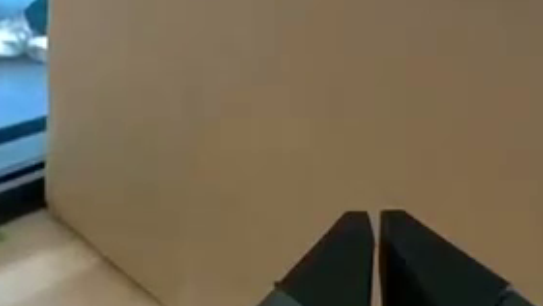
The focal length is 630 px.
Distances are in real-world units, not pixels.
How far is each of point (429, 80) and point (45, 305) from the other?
7.91 inches

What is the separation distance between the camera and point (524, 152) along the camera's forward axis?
16.5 cm

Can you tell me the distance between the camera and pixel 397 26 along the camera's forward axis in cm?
17.9

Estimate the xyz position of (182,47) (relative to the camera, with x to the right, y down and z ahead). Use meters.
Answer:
(-0.033, -0.039, 0.236)

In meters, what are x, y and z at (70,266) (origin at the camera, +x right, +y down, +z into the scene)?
(-0.095, 0.054, 0.306)

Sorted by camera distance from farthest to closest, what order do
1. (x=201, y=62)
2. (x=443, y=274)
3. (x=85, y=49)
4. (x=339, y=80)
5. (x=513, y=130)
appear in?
(x=85, y=49), (x=201, y=62), (x=339, y=80), (x=513, y=130), (x=443, y=274)

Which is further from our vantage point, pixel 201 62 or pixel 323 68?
pixel 201 62

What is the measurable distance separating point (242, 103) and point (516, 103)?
0.322ft

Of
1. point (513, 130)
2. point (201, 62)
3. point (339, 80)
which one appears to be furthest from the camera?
point (201, 62)

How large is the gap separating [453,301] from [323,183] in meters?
0.142

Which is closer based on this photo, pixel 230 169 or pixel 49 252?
pixel 230 169

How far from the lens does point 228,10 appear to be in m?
0.216

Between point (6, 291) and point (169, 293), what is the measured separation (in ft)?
0.236

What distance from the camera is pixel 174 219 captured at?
0.882 feet

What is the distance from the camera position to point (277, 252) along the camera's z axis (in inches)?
9.28

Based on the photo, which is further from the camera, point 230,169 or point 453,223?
point 230,169

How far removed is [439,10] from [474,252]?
7.1 cm

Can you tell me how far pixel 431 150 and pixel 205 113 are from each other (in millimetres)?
92

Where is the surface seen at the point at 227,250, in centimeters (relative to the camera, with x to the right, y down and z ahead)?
(-1.7, 3.9, 25.3)

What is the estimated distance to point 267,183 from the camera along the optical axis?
8.99 inches

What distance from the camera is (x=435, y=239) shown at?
0.089m

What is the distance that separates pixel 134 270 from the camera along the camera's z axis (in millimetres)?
299

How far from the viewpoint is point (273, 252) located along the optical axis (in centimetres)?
23.7
